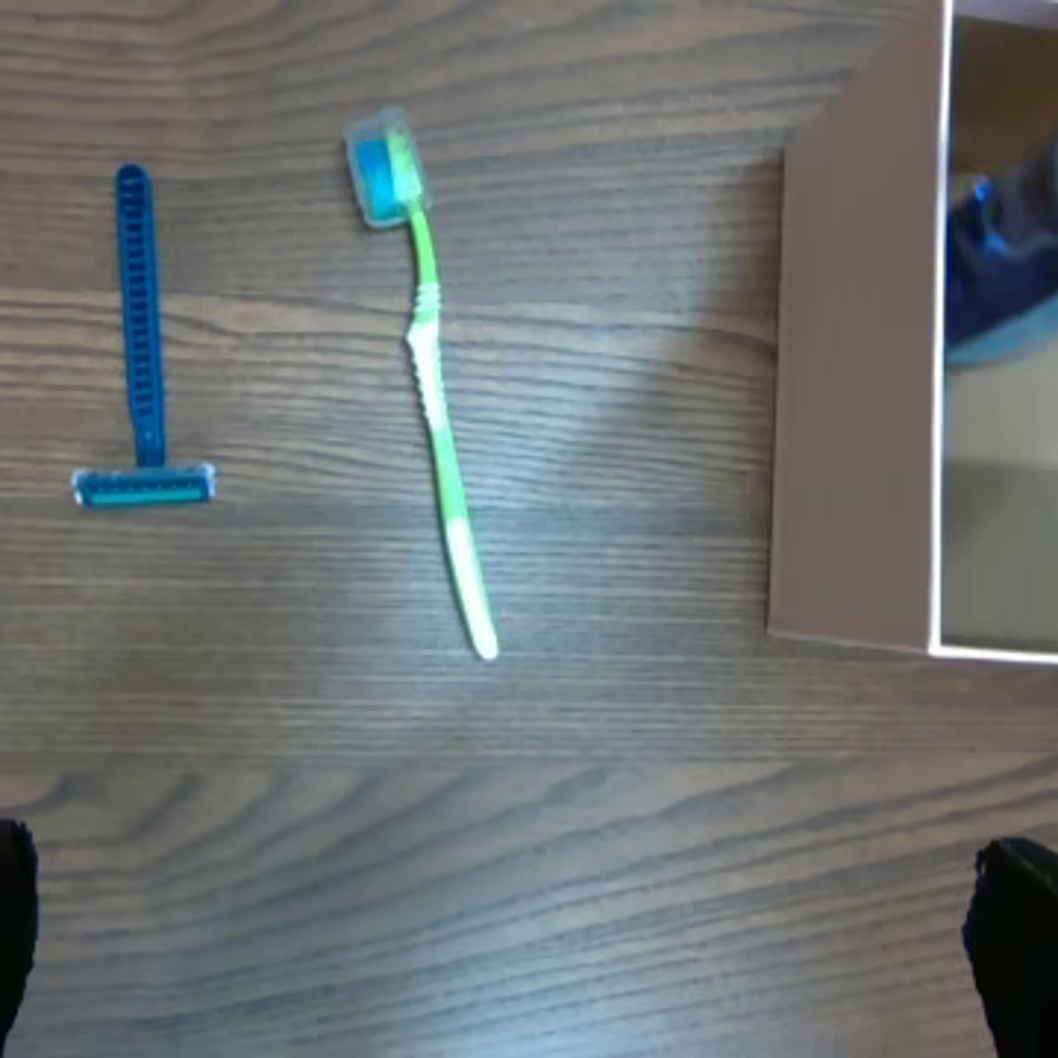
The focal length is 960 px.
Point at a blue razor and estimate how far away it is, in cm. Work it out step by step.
Pixel: (142, 486)
Opposite edges: (144, 168), (144, 504)
Size in the image = 504 - 168 = 336 px
Real size ≈ 11.2 cm
Distance from the camera = focal length × real size / size in the image = 960 × 11.2 / 336 = 32.0 cm
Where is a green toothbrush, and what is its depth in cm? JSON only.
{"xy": [383, 163], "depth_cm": 32.4}
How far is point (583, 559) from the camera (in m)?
0.34
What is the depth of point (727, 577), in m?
0.35
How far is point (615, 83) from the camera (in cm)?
35.1
